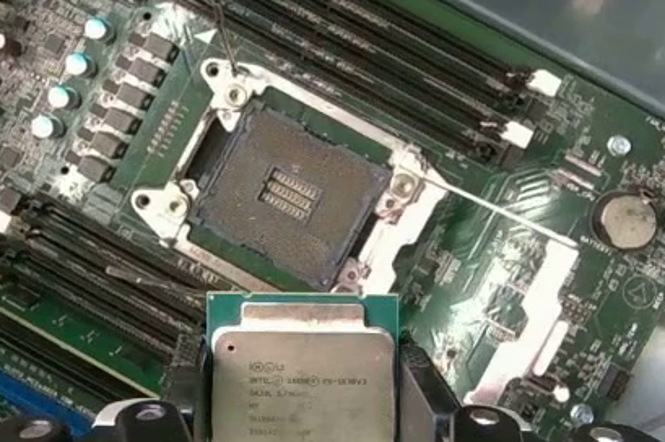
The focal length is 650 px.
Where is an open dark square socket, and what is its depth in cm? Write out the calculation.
Position in the image: (290, 192)
Edge pixels: (219, 158), (360, 232)
Span in pixels = √((360 − 219)² + (232 − 158)²) = 159 px
True span ≈ 5.9 cm
Depth = focal length × true span ÷ span in pixels = 650 × 5.9 ÷ 159 = 24.1 cm
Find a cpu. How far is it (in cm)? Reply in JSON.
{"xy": [301, 374], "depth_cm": 15.0}
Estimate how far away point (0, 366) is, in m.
0.25
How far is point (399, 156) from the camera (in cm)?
24.1
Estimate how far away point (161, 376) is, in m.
0.23
